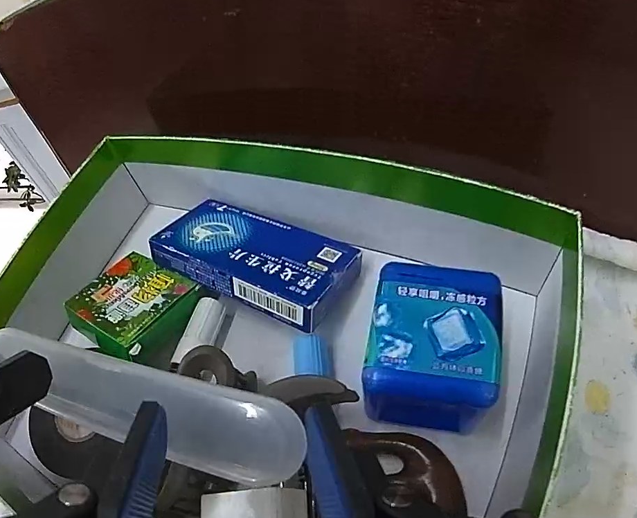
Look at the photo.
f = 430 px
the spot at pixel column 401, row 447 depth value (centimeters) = 16.7
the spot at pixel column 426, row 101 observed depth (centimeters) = 19.8
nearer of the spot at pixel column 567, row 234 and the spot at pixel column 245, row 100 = spot at pixel column 567, row 234
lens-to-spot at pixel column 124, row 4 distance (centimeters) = 18.7
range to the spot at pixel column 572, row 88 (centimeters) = 16.1
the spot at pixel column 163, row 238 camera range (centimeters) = 23.0
